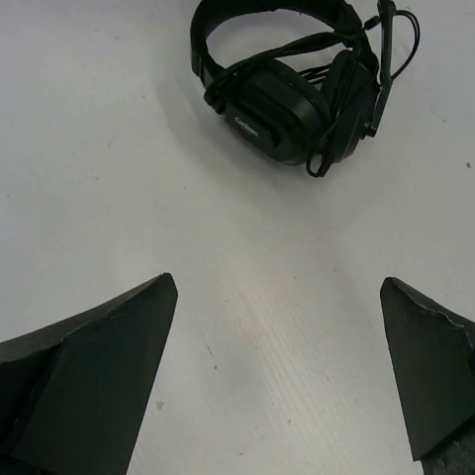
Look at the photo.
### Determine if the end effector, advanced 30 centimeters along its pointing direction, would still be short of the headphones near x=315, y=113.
no

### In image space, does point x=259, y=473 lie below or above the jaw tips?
below

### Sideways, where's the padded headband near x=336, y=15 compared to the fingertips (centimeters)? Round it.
4 to the right

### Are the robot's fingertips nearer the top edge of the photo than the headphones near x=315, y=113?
no

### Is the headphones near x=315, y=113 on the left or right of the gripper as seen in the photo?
right

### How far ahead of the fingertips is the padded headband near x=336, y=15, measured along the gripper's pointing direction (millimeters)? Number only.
310

